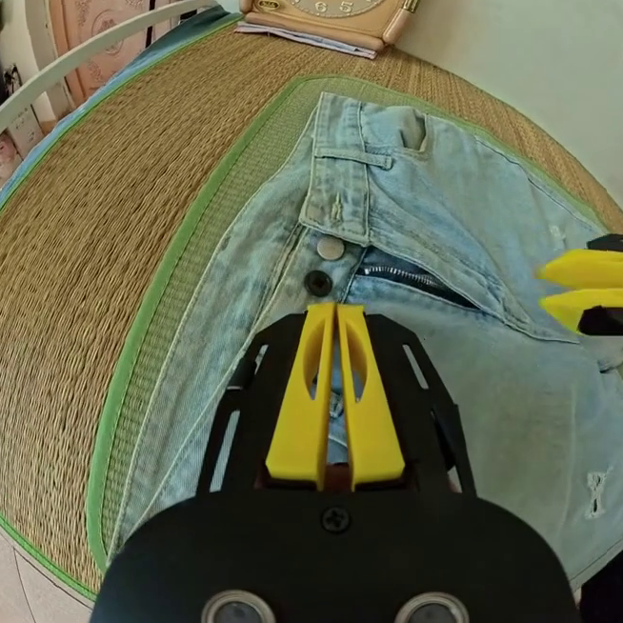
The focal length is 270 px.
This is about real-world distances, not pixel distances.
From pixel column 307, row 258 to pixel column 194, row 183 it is 12 cm.
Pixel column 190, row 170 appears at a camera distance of 21 cm.
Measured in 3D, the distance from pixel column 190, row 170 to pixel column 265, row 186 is 7 cm.
